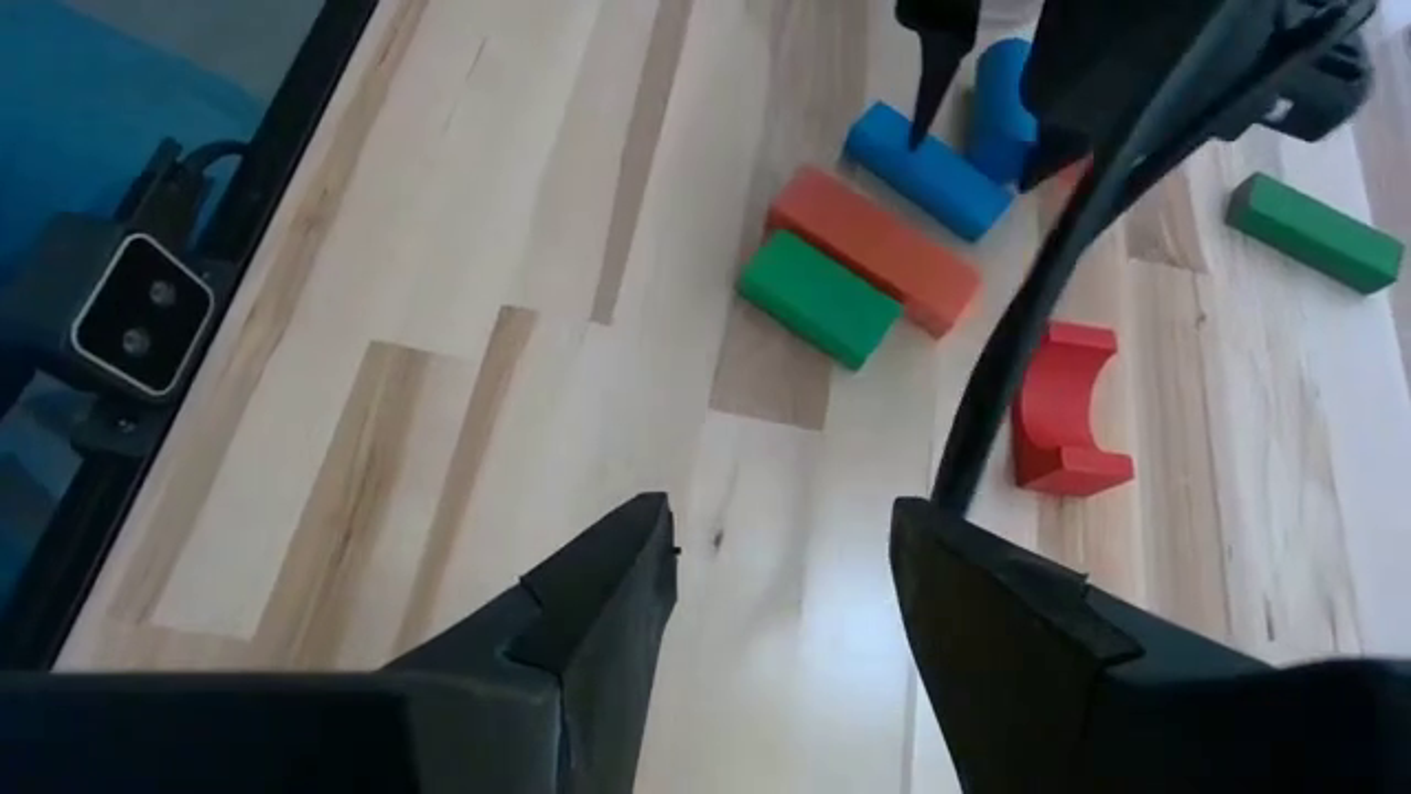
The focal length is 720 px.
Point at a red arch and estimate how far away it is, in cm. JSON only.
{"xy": [1065, 466], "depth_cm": 25.2}
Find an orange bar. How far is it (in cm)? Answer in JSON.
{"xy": [821, 210], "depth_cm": 29.7}
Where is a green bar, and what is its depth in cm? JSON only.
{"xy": [810, 294], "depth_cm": 28.3}
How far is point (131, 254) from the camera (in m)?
0.218
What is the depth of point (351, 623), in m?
0.233
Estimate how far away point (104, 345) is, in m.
0.213
